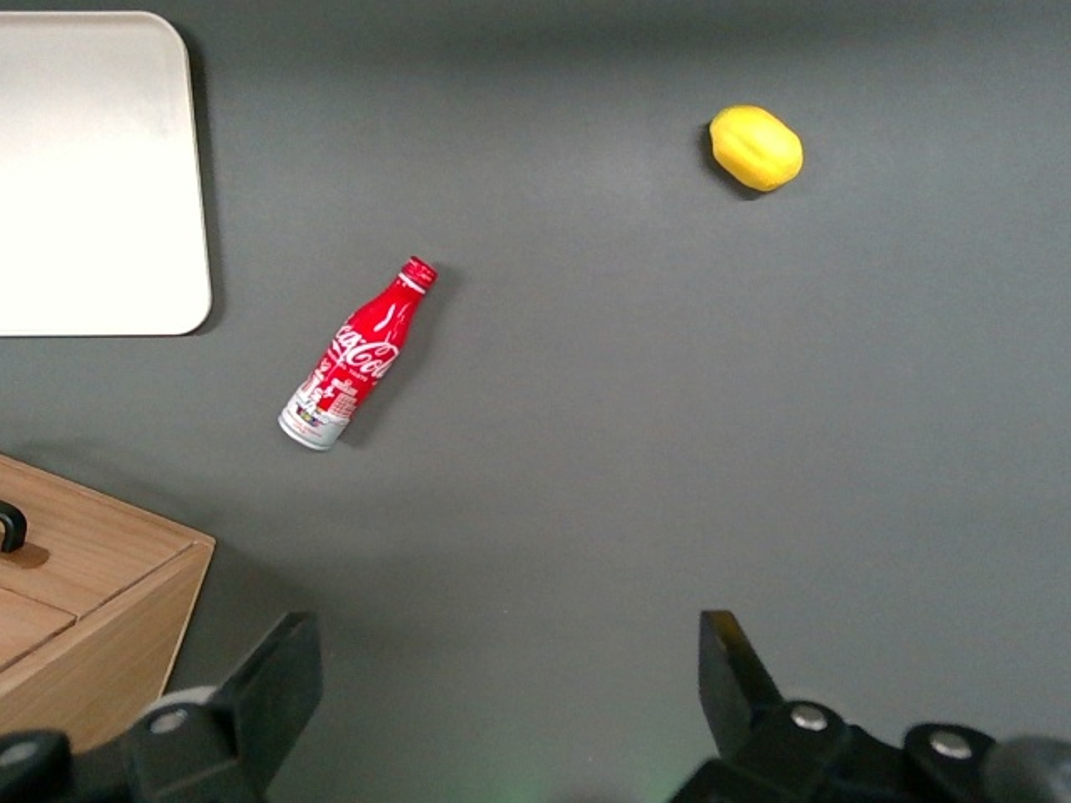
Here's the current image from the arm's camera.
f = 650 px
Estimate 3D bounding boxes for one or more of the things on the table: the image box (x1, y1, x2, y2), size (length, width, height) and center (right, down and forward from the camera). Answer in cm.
red coca-cola bottle: [278, 258, 437, 450]; [18.0, 4.9, 6.4]; [-14.5, -4.4, 55.8] cm

